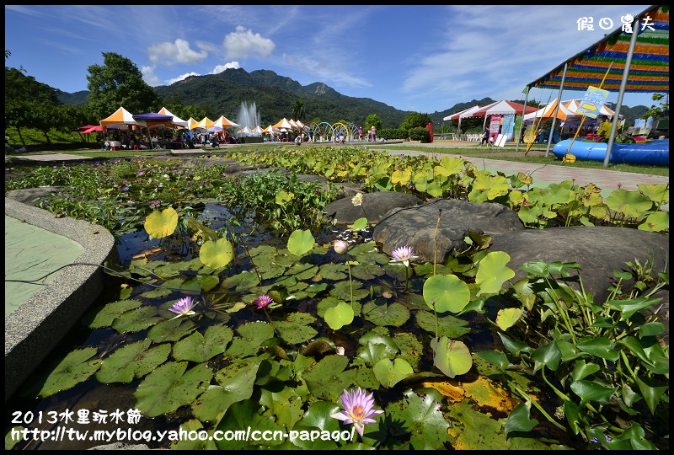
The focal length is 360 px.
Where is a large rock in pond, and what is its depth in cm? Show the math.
Location: (592, 256)
Opposite edges: (493, 239), (668, 271)
Size in the image = sqrt((668 - 493)^2 + (271 - 239)^2) = 178 px
Real size: about 129.5 cm
Depth = focal length * real size / size in the image = 360 * 129.5 / 178 = 261.9 cm
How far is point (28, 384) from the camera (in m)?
2.09
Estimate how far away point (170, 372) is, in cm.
215.2
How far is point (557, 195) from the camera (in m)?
3.26
